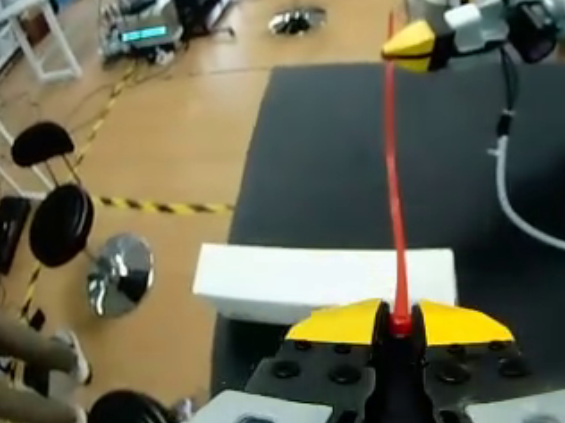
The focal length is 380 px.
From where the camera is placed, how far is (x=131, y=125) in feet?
6.723

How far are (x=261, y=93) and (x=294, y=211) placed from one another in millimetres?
1476

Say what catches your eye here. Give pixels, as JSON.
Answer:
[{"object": "red tape", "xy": [394, 182]}]

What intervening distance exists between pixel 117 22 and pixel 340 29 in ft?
5.300

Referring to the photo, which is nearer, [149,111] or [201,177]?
[201,177]

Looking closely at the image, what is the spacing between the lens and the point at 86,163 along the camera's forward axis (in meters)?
1.980

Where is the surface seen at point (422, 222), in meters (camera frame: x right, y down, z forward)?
(0.195, 0.018, 0.507)

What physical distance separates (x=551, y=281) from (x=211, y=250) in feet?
1.416

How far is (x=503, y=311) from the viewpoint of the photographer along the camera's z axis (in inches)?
16.21

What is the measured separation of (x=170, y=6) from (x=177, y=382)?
2191 mm

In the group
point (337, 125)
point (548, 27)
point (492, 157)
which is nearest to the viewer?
point (548, 27)

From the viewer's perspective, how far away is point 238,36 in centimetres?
230.9

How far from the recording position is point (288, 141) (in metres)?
0.644

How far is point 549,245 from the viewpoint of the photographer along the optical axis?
43.1cm

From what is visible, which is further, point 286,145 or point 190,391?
point 190,391

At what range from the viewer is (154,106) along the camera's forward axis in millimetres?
2091

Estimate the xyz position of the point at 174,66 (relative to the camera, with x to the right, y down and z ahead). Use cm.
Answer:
(-74.9, -87.5, 227.6)

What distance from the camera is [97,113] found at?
7.280 ft
